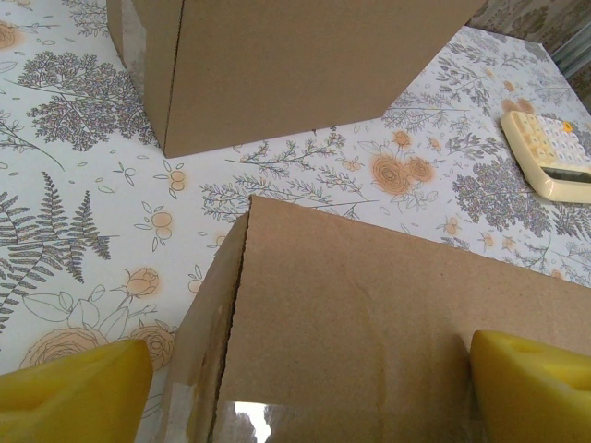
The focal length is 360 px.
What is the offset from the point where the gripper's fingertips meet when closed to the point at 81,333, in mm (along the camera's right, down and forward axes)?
(-123, 28, 105)

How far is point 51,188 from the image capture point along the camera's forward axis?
0.225 meters

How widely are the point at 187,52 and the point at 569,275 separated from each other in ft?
1.418

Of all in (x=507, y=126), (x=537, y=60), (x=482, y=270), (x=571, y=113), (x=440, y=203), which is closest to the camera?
(x=482, y=270)

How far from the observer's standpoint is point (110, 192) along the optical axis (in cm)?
23.9

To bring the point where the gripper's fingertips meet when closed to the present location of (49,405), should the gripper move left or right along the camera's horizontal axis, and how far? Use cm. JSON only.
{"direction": "left", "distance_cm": 4.5}

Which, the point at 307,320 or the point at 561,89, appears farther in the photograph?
the point at 561,89

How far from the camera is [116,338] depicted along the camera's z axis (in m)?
0.204

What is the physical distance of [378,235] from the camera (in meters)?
0.094

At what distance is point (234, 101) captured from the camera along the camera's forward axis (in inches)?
9.40

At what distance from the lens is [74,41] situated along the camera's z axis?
280 millimetres

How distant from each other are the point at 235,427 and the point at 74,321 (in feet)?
0.584

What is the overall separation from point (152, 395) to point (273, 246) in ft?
0.544

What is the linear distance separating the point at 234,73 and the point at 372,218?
169 millimetres

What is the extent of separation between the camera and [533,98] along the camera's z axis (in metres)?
0.547

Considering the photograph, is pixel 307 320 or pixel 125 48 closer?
pixel 307 320

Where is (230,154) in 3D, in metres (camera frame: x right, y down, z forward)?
(-0.055, -0.054, 0.288)

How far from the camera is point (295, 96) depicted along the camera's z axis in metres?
0.267

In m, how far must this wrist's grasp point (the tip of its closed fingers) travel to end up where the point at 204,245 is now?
0.169

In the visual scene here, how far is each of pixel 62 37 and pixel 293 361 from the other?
324mm

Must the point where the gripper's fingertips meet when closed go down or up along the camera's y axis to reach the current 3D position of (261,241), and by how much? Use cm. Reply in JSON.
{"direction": "up", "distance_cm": 3.0}

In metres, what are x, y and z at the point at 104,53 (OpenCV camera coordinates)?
(-0.155, -0.136, 0.285)

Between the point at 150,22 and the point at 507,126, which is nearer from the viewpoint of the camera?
the point at 150,22

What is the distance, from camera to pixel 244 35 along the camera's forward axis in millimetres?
188

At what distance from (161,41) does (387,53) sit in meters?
0.162

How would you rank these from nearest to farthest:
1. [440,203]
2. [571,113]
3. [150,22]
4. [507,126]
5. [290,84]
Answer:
1. [150,22]
2. [290,84]
3. [440,203]
4. [507,126]
5. [571,113]

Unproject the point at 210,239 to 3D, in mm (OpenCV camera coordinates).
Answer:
(-62, 12, 251)
